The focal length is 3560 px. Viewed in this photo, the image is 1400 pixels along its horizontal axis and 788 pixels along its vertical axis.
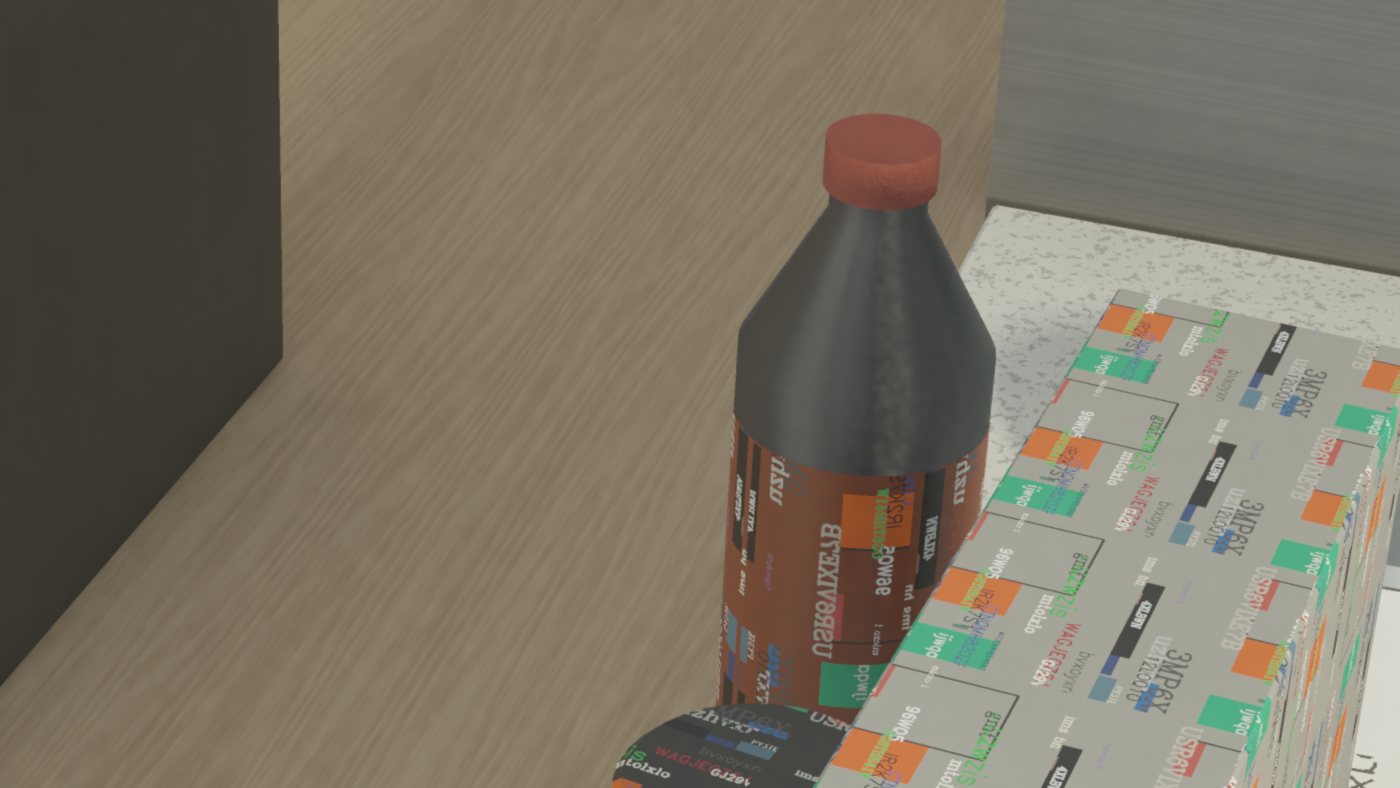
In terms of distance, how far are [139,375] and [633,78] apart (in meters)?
0.84

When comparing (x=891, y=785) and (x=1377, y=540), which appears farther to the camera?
(x=1377, y=540)

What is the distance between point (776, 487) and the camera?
3.078 ft

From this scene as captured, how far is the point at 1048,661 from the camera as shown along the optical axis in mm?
566

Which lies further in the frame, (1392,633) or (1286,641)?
(1392,633)

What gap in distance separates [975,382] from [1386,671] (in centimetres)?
13.1

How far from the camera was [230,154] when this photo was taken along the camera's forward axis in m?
2.50

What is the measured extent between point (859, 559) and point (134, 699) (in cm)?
142.7

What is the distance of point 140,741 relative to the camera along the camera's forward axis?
225.8 centimetres

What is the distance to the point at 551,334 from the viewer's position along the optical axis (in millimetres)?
2743

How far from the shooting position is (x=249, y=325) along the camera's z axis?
260.3 cm

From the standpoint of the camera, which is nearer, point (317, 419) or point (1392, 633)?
point (1392, 633)

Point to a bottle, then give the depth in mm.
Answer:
(852, 433), 920 mm

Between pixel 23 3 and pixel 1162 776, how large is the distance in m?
1.70

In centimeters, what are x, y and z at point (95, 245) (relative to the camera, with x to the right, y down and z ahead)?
(-39.2, -9.6, 231.0)

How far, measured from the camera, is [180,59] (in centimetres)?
238.7

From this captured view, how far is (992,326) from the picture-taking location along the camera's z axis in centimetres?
125.0

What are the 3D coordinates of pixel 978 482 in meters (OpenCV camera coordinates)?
(0.074, 0.024, 0.952)
